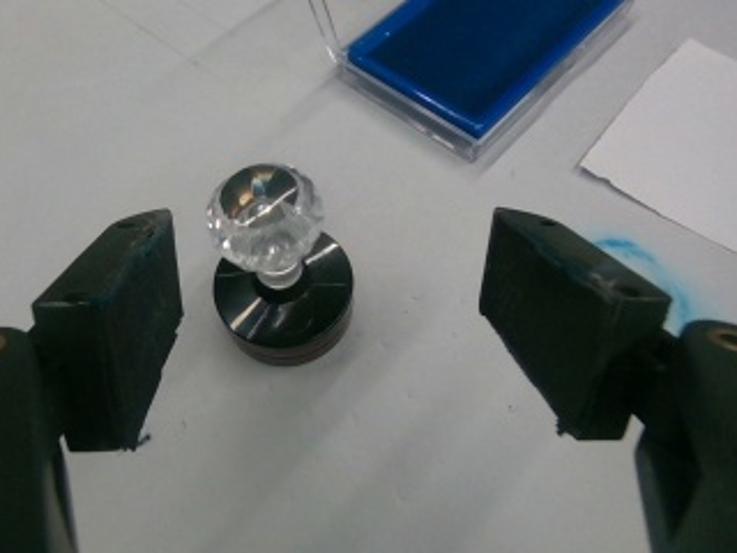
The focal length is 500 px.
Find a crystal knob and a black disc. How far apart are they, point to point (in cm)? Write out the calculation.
Crystal knob: pixel (263, 206), depth: about 14.2 cm
Black disc: pixel (286, 323), depth: about 17.7 cm
Offset in the image plane: about 3.7 cm
Depth offset = 17.7 - 14.2 = 3.5 cm
Straight-line distance = sqrt(offset in the image plane^2 + depth offset^2) = sqrt(3.7^2 + 3.5^2) = 5.1 cm
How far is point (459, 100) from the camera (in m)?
0.230
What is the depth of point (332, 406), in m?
0.187
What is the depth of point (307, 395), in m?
0.189
